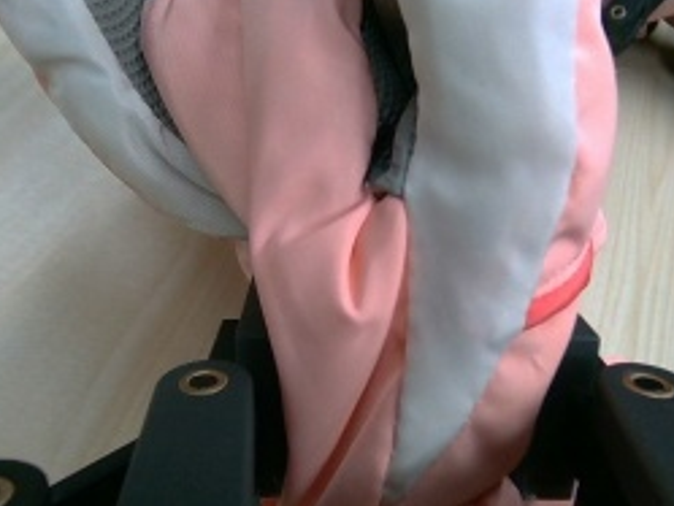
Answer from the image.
> Which one's nearer, point (85,315) or point (139,14)? Answer in JSON.
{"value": "point (139,14)"}
> By how much does the camera's distance to point (174,288) exceed its distance to point (480,485), in centimetres? Answer in JSON.
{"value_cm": 8.9}
> Need depth of point (634,128) from the camera. Measure in centimetres. Answer in JSON.
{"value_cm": 28.3}
> Estimate the camera's range to point (263,155). Measure in centimetres. Answer in JSON.
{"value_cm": 7.2}
> Let me check the distance from point (480,485) to point (139,14). Measure in centimetres. Answer in JSON.
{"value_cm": 8.1}
